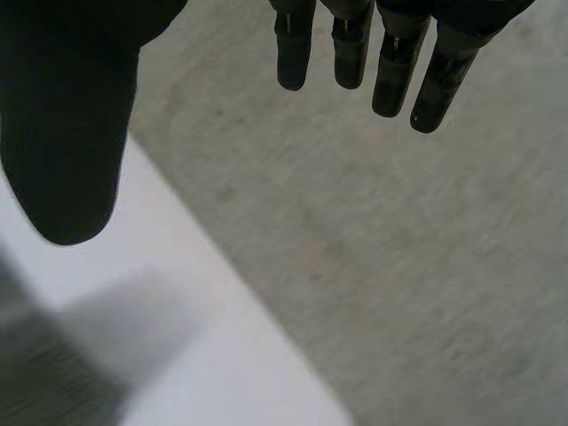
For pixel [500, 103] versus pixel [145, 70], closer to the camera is pixel [500, 103].
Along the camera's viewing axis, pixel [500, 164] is 51.7 cm out.
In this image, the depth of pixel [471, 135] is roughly 51.9 cm.
